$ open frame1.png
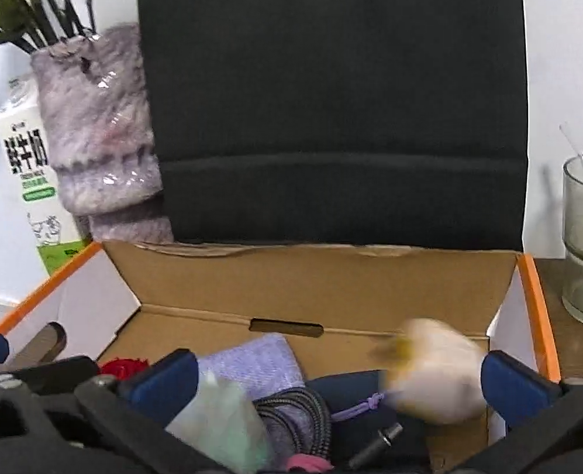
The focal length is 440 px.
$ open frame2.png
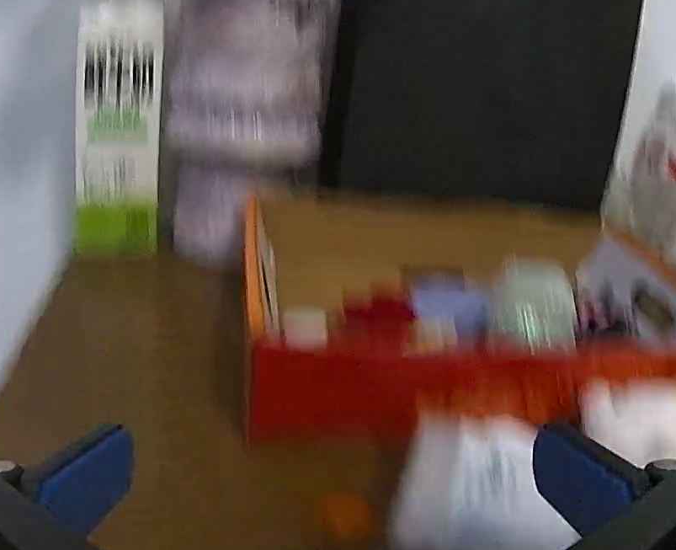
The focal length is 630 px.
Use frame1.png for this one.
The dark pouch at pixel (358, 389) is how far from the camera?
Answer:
21.6 cm.
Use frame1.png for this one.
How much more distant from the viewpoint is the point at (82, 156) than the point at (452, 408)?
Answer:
12.3 cm.
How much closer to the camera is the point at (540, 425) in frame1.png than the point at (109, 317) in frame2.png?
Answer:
36.9 cm.
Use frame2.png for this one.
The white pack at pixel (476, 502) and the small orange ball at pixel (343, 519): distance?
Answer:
6.3 cm.
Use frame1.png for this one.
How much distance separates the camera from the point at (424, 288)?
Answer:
26.5 cm.
